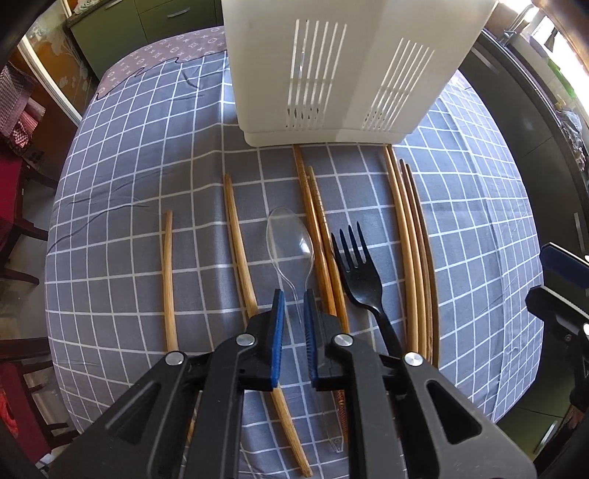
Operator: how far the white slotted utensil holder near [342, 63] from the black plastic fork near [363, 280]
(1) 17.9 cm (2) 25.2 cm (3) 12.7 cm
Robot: (3)
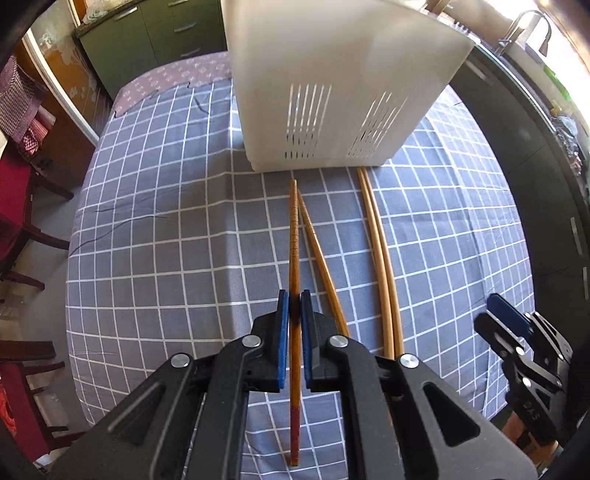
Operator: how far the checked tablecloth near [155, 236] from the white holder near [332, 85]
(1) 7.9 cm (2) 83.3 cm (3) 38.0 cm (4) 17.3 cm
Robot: (4)
